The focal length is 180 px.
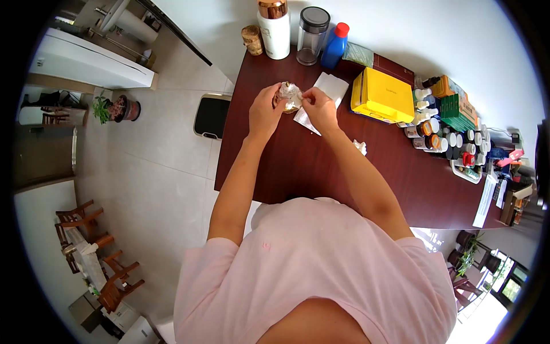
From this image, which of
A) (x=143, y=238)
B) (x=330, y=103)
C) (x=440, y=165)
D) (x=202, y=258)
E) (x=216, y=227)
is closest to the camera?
(x=202, y=258)

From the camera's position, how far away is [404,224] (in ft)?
0.753

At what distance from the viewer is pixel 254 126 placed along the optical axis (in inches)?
14.48

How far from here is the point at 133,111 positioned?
45.57 inches

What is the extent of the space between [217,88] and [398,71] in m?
1.215

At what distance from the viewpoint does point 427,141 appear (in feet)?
1.290

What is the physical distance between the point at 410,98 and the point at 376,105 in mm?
123

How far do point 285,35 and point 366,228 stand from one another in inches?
17.85

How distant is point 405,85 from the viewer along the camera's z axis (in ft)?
1.126

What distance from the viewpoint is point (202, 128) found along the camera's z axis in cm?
85.0

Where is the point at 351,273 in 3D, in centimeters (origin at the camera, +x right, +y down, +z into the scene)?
(8.5, 13.0, 17.0)

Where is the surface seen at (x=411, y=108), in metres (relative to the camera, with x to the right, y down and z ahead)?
(0.328, -0.143, 0.338)

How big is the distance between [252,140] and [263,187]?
0.179 meters

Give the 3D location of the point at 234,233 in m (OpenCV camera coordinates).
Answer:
(-0.086, 0.126, 0.303)

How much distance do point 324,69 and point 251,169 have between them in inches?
14.36

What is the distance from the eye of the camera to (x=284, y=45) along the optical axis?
15.63 inches

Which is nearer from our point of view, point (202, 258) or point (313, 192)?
point (202, 258)

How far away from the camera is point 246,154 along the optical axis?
35.3 centimetres

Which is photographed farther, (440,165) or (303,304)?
(440,165)

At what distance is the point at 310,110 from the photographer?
37.1 centimetres

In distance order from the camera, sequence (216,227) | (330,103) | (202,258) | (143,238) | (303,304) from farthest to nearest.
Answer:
1. (143,238)
2. (330,103)
3. (216,227)
4. (202,258)
5. (303,304)

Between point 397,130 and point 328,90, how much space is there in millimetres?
257

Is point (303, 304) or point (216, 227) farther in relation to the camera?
point (216, 227)
